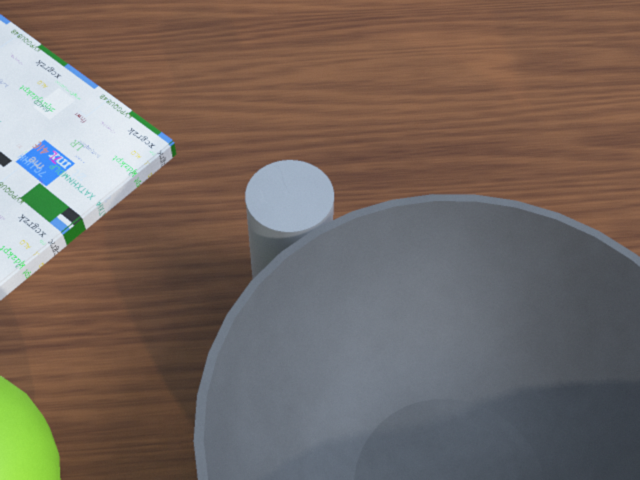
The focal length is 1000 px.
How much distance separates the camera from the point at (301, 449)?
1. 58cm
2. 36cm
2

Of the point at (32, 26) and the point at (584, 266), which sits deeper in the scene?
1. the point at (584, 266)
2. the point at (32, 26)
2

By how much does the camera's distance to the point at (127, 393) exceed its distance to the point at (239, 316)?
1. 9cm
2. 5cm
3. 3cm
2

Where along the depth axis is the point at (620, 165), counting from the camera?
1. 30cm
2. 65cm
3. 44cm
3

Need depth of the point at (29, 341) from the camera.
1. 39cm
2. 22cm
1

How far are the point at (29, 341) and the point at (32, 26) from each other?
1. 45cm
2. 72cm
3. 18cm
4. 28cm
3

